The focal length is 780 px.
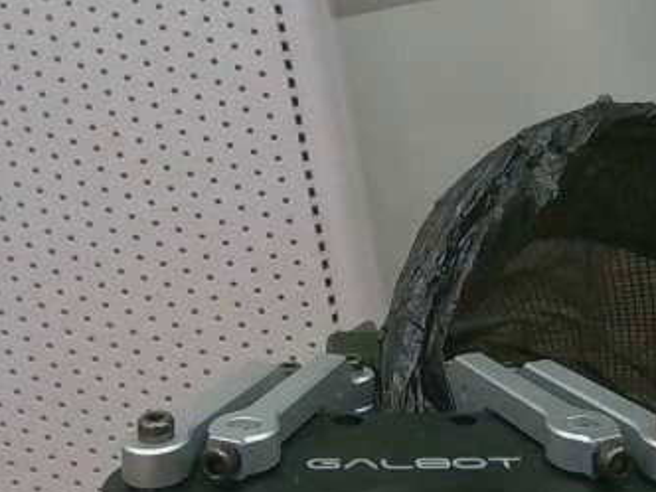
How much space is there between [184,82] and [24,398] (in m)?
0.274

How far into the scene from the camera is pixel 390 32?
105.3 centimetres

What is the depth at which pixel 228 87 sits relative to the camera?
56.6 centimetres

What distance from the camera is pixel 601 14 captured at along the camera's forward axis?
101.9 centimetres

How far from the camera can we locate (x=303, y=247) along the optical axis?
0.580 meters

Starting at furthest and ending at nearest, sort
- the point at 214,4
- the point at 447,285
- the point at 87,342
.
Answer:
the point at 87,342
the point at 214,4
the point at 447,285

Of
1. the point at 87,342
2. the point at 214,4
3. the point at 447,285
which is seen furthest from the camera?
the point at 87,342

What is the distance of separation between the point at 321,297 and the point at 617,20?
0.680 metres

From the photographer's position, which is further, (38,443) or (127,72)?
(38,443)

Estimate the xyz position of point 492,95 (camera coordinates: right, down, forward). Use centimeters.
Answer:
(22.7, -20.6, 105.4)

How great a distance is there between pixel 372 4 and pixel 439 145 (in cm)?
21.6

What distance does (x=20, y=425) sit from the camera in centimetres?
62.2

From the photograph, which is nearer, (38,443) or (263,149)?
(263,149)

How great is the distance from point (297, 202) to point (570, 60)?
2.032 feet

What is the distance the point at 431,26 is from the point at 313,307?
23.43 inches

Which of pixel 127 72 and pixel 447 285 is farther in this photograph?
pixel 127 72

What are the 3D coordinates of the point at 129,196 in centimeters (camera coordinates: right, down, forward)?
(-14.9, -3.7, 58.7)

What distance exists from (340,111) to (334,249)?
0.353 ft

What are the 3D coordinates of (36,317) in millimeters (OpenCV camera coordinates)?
(-223, 54, 607)

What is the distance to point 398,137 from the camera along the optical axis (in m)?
1.077

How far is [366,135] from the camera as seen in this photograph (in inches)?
42.09

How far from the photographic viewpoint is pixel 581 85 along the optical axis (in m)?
1.039

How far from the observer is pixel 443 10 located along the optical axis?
3.414 ft
